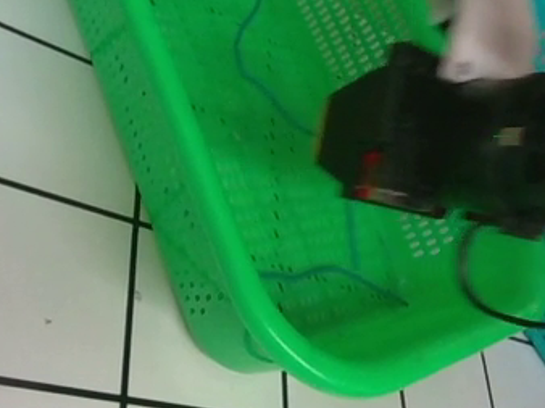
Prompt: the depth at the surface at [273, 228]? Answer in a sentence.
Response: Seen from the camera, the surface at [273, 228] lies at a depth of 0.414m.

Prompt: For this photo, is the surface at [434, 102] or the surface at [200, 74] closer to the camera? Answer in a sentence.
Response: Comparing the surface at [434, 102] and the surface at [200, 74], the smaller distance from the camera belongs to the surface at [434, 102].

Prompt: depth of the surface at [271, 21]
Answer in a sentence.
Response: The surface at [271, 21] has a depth from the camera of 0.522m.

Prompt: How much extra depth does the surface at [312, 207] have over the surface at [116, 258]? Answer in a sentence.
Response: From the camera, the surface at [312, 207] is more distant than the surface at [116, 258] by 0.113m.

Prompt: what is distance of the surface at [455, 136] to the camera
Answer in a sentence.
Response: In camera coordinates, the surface at [455, 136] has a depth of 0.266m.

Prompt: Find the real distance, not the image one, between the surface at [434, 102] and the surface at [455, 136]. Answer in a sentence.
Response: The estimated distance from the surface at [455, 136] to the surface at [434, 102] is 0.018m.

